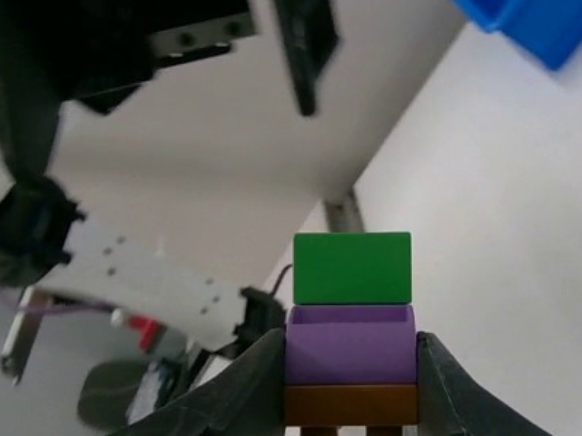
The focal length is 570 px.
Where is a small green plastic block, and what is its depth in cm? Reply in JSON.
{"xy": [341, 269], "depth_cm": 15.1}
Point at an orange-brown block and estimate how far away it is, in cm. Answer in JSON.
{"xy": [312, 404], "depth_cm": 13.4}
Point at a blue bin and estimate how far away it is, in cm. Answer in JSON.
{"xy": [547, 5], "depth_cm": 48.6}
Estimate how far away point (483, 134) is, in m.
0.604
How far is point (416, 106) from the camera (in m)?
0.753
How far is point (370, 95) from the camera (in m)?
0.806
